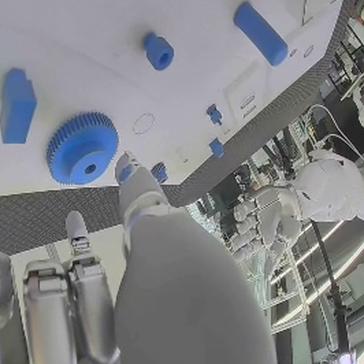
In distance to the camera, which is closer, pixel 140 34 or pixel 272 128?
pixel 140 34

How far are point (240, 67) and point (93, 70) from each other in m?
0.166

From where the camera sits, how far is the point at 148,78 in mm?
138

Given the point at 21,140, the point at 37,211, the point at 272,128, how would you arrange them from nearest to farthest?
1. the point at 21,140
2. the point at 37,211
3. the point at 272,128

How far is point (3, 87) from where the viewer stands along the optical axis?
2.51 inches

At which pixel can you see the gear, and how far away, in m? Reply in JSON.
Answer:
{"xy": [82, 148], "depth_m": 0.123}

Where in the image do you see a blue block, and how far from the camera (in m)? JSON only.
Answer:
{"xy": [17, 103], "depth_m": 0.057}

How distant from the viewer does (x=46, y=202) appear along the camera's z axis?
0.565 feet

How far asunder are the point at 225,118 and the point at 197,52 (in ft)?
0.508

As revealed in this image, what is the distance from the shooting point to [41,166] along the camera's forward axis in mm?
126

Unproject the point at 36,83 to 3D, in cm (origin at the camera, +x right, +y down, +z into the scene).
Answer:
(-7.5, -4.9, 7.8)

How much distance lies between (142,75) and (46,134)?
77 mm

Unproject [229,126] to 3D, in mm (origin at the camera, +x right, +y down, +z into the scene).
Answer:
(85, -80, 332)

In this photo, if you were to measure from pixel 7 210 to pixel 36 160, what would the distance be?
70 millimetres

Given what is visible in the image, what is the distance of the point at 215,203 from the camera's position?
6.599 feet

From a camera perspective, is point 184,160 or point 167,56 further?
point 184,160

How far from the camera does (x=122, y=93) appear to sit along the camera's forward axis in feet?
0.437

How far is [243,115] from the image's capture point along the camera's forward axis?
0.307m

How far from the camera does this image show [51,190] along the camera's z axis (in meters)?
0.164
